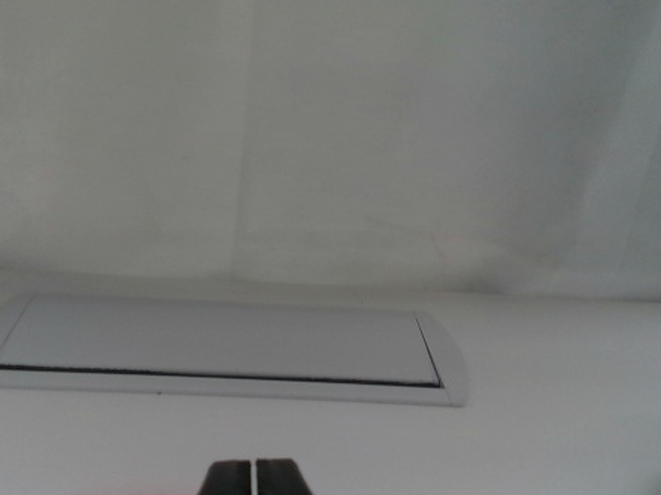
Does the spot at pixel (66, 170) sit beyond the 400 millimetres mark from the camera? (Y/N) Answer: Y
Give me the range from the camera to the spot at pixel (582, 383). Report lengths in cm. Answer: 48.0 centimetres
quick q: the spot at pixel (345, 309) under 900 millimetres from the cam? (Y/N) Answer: Y
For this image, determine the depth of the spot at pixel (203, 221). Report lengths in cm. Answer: 54.7 centimetres
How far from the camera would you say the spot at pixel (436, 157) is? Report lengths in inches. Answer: 21.2 inches
